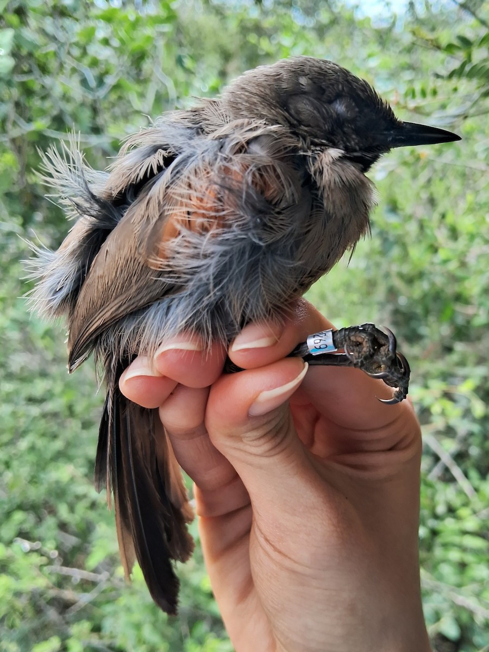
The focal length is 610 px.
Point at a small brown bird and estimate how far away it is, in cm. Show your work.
Pixel: (206, 252)
Opposite edges: (96, 483), (312, 61)
Size in pixels = sqrt((312 - 96)^2 + (483 - 61)^2) = 474 px
Actual size: about 11.0 cm
Depth = focal length * actual size / size in pixels = 610 * 11.0 / 474 = 14.2 cm
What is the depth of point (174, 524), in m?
0.168
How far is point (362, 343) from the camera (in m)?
0.147
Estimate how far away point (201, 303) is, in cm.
13.5
